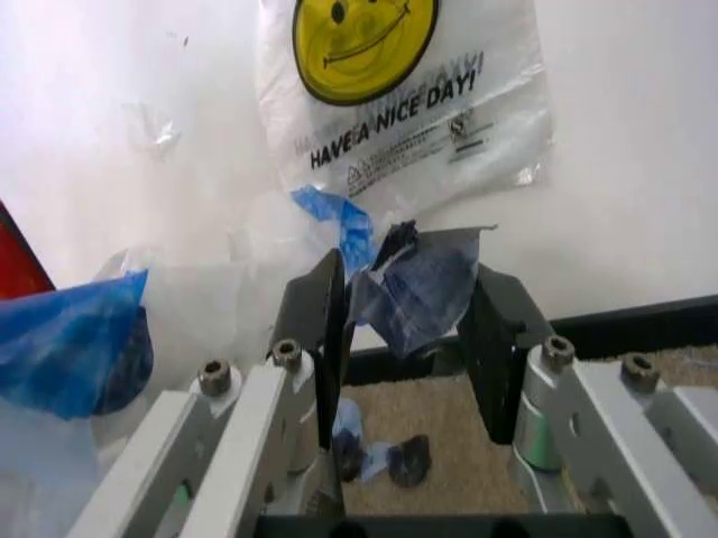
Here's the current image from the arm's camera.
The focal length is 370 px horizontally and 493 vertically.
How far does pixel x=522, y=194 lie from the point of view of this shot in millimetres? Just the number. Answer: 426
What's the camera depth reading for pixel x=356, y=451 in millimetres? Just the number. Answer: 507
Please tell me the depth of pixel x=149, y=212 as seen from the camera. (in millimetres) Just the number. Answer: 607
